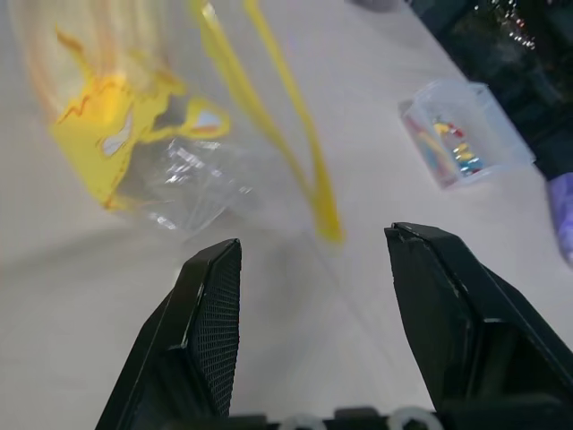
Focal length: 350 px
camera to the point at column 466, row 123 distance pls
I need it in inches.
16.4 in
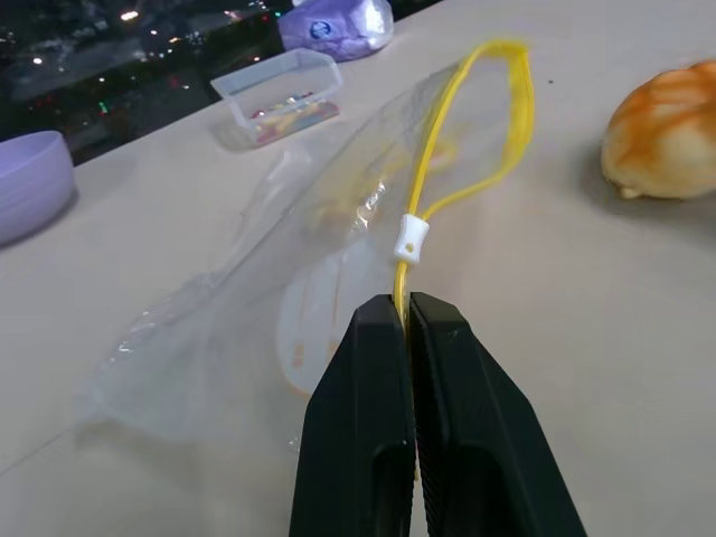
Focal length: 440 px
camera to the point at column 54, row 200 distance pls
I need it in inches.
14.3 in
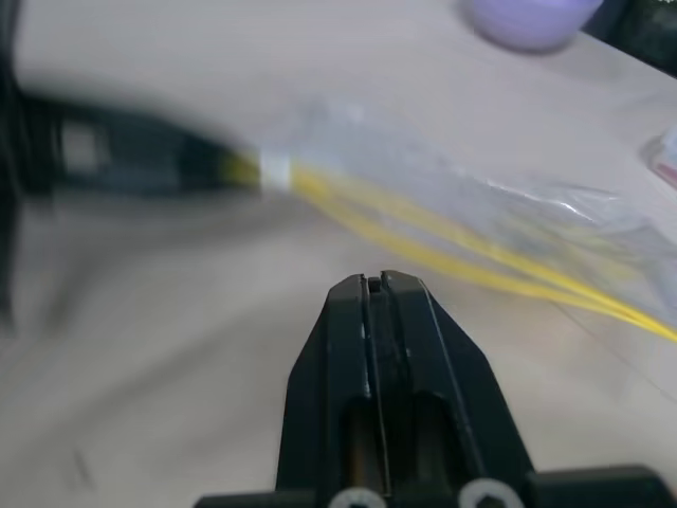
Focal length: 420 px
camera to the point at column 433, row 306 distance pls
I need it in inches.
2.9 in
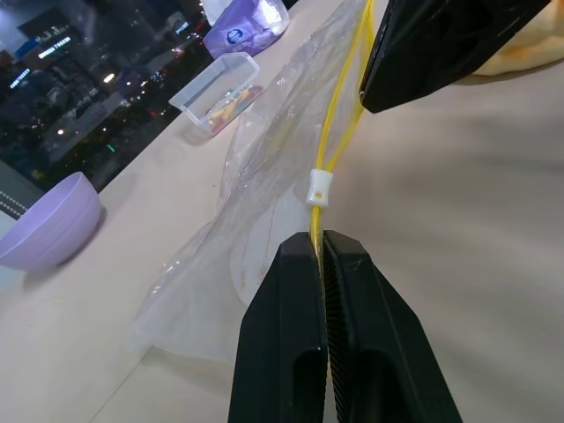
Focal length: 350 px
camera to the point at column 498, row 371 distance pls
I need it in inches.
4.1 in
